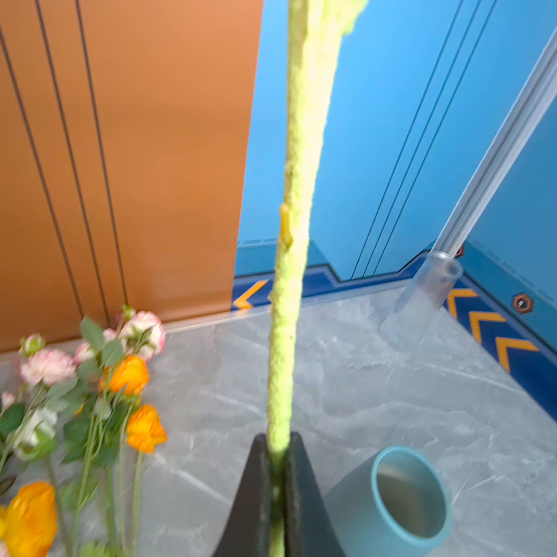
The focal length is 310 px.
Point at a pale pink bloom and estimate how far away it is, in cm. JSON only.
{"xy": [49, 366], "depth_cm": 44.3}
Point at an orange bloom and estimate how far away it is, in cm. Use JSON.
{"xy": [145, 430], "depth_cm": 43.5}
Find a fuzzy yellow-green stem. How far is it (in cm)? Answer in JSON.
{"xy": [321, 20], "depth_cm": 5.2}
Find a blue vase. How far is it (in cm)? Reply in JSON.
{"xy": [408, 507], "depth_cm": 30.8}
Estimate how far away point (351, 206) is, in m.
0.656
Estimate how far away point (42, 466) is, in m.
0.419
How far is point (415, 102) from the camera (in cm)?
55.9
